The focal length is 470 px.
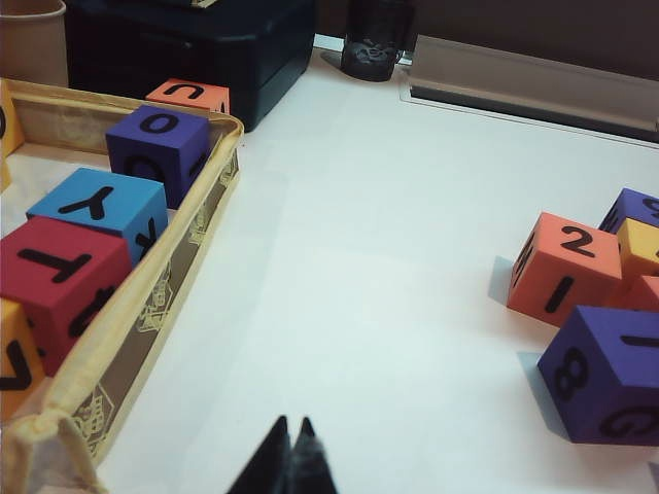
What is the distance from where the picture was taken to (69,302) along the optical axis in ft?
0.656

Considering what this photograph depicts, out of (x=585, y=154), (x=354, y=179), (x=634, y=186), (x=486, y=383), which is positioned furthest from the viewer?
(x=585, y=154)

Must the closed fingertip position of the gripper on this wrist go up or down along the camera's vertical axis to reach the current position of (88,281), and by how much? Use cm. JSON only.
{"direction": "up", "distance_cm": 2.3}

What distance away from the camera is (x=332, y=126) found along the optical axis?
49.7 cm

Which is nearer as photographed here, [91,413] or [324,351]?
[91,413]

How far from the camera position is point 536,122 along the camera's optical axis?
0.604 meters

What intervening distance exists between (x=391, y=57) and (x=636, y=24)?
34.4 centimetres

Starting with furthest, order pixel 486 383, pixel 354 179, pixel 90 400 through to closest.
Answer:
pixel 354 179 → pixel 486 383 → pixel 90 400

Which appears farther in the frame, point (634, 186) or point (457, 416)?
point (634, 186)

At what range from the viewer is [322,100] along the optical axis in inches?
21.70

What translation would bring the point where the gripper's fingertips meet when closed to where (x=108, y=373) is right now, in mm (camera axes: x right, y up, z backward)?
(-86, -14, -101)

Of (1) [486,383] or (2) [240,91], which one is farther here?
(2) [240,91]

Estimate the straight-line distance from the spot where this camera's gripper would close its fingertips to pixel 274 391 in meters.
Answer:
0.146

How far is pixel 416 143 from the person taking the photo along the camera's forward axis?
0.498m

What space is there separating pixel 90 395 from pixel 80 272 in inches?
2.34

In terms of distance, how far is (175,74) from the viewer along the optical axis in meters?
0.405

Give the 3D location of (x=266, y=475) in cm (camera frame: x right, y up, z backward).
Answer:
(-1.2, -3.8, -7.9)

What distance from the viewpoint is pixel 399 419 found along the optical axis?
0.767 ft

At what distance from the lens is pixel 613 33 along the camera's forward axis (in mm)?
651

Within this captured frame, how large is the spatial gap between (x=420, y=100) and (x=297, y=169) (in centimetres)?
26.2

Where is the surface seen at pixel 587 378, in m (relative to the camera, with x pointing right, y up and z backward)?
(0.123, -0.064, -0.232)

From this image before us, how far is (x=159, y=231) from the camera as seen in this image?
0.274 m

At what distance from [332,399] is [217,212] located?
0.547 ft

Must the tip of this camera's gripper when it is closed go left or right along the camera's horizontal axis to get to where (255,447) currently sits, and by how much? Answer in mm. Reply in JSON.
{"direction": "left", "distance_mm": 28}

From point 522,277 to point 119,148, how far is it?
0.905ft

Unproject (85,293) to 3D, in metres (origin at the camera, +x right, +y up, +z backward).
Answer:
(-0.113, -0.020, -0.210)
